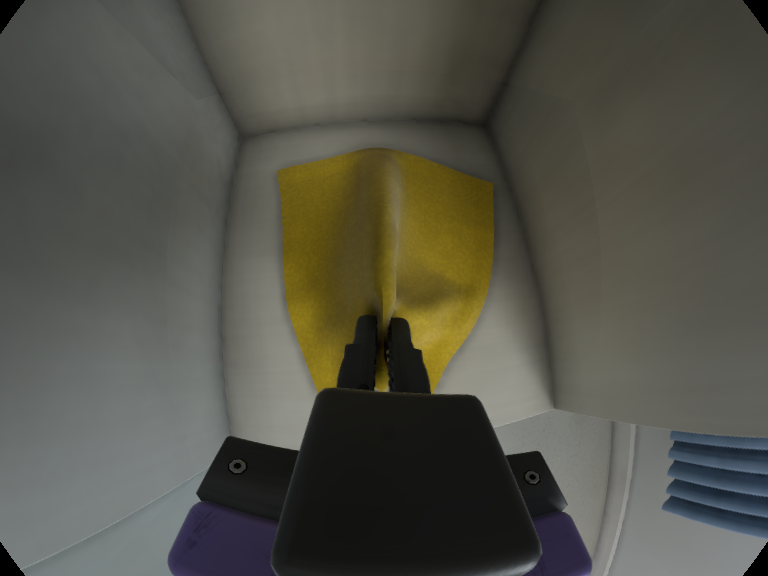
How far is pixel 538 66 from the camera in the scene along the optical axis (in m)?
0.16

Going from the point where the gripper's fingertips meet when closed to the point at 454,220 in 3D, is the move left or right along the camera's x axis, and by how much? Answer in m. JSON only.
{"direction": "right", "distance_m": 0.064}

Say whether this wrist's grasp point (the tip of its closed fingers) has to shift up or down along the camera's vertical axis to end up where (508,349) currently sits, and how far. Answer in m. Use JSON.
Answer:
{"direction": "down", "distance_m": 0.028}

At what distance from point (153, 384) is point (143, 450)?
0.129ft

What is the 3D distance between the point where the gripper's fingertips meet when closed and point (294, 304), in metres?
0.08

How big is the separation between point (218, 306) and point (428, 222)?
7.77 inches

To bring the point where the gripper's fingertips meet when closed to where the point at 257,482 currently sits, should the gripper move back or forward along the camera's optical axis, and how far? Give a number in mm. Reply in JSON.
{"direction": "back", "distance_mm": 123}

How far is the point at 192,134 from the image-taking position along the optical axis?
0.16 metres

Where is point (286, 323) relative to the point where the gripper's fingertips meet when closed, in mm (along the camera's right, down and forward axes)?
(-78, 4, 47)

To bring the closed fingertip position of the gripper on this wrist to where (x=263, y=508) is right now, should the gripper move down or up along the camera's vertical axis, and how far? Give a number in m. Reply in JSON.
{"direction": "down", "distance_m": 0.018}

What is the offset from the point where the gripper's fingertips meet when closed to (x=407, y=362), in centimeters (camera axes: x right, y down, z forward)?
(1.1, 0.7, -5.1)

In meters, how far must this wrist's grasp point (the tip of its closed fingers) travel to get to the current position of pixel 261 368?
0.11

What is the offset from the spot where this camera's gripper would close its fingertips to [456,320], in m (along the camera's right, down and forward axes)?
(0.057, 0.000, 0.041)

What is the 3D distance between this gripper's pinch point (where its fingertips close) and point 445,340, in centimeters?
6.4

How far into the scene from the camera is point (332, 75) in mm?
202

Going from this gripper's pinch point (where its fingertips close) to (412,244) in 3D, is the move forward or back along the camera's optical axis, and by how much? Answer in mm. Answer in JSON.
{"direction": "forward", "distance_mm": 57}

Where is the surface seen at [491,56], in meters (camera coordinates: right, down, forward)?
(0.102, -0.219, 0.183)

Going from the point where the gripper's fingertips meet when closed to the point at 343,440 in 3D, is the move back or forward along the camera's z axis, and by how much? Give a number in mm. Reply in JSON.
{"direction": "back", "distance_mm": 131}

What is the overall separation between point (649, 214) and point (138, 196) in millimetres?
291

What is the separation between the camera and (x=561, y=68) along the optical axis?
134 mm
